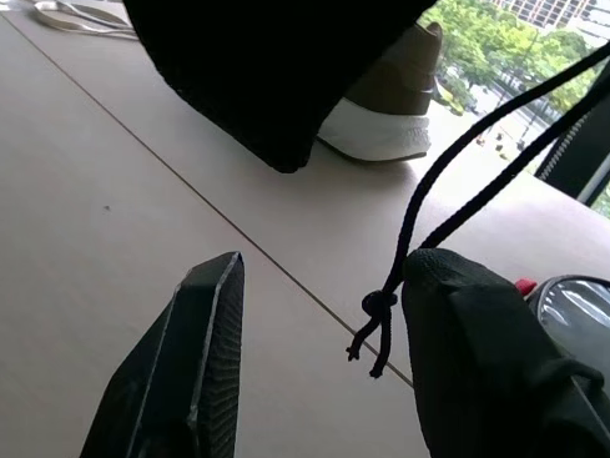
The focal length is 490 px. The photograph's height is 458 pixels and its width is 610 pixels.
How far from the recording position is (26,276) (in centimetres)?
17.8

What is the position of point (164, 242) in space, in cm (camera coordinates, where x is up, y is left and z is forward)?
(-0.7, 6.4, 22.3)

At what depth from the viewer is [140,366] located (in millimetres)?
63

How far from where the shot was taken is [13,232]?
194mm

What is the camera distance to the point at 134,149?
286mm

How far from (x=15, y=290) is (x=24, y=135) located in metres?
0.122

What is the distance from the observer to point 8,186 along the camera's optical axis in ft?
0.712

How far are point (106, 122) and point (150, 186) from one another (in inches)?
2.90

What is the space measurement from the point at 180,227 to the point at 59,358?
9.5 centimetres

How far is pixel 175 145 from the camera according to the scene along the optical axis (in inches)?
12.08

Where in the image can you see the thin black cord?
[379, 305]

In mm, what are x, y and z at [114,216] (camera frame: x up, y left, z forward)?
(6, 89, 227)

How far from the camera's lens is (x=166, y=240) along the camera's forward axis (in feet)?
0.740

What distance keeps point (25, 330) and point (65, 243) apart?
1.94 inches

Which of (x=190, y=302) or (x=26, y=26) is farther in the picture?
(x=26, y=26)

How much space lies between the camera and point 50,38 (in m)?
0.405

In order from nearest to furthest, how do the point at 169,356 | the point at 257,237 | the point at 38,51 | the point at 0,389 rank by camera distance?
the point at 169,356 → the point at 0,389 → the point at 257,237 → the point at 38,51

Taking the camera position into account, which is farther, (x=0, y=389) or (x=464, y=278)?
(x=0, y=389)
